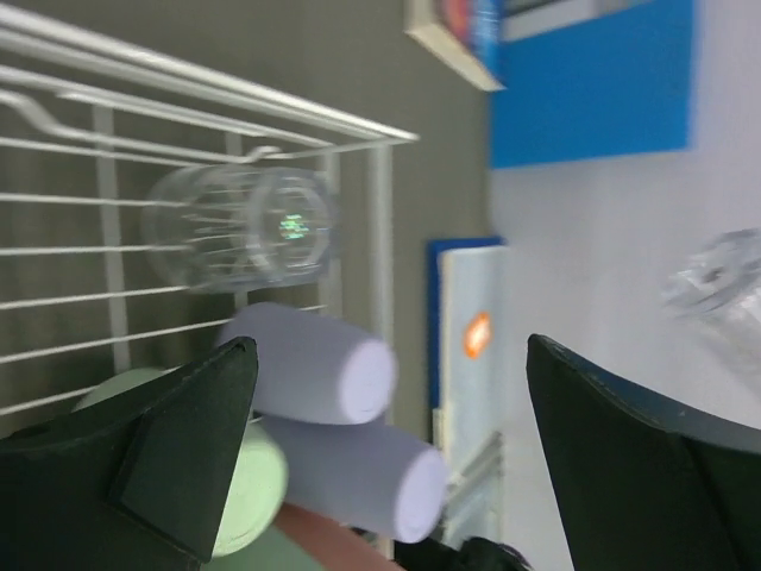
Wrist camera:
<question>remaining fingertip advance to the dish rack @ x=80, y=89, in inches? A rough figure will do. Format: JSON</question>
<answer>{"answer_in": 6}</answer>
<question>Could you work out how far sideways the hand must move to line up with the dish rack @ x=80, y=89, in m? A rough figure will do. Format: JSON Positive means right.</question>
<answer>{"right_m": -0.17}</answer>
